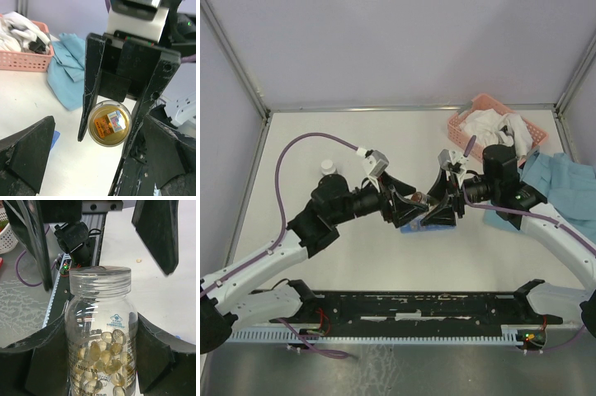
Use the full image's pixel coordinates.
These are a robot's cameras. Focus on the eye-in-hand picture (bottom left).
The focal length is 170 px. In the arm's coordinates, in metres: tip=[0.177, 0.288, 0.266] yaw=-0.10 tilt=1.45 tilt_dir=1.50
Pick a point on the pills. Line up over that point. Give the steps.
Pills: at (102, 355)
Going straight down, the gripper lands at: (102, 313)
Error right in the picture ≈ 0.010 m
Error up in the picture ≈ -0.045 m
Picture right, in the arm's axes = (cos(yaw), sin(yaw)) = (cos(-0.10), sin(-0.10)) = (0.995, -0.100)
Picture up, in the arm's axes = (-sin(yaw), cos(yaw)) = (0.100, 0.995)
Move = error right × picture right + error up × picture up = 0.010 × (0.995, -0.100) + (-0.045) × (0.100, 0.995) = (0.005, -0.046) m
New position = tip + move = (0.177, 0.288) + (0.005, -0.046) = (0.182, 0.242) m
Distance to move = √(0.005² + (-0.046)²) = 0.046 m
Already lined up (within 0.02 m)? 0.046 ≥ 0.02, so no
